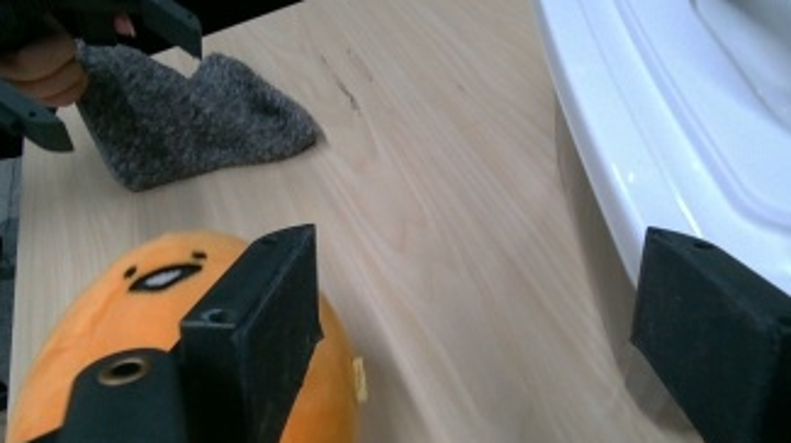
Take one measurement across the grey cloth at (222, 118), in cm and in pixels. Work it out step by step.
Actual span ≈ 15.5 cm
Edges: (83, 118), (312, 118)
Span in pixels = 312 - 83 = 229 px
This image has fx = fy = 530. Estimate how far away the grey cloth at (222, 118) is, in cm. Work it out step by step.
Depth = focal length · actual span / span in pixels = 530 · 15.5 / 229 = 35.9 cm
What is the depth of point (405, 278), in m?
0.315
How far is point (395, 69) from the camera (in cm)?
45.2
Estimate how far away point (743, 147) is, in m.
0.172
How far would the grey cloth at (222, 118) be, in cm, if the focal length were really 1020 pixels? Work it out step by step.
Depth = focal length · actual span / span in pixels = 1020 · 15.5 / 229 = 69.0 cm
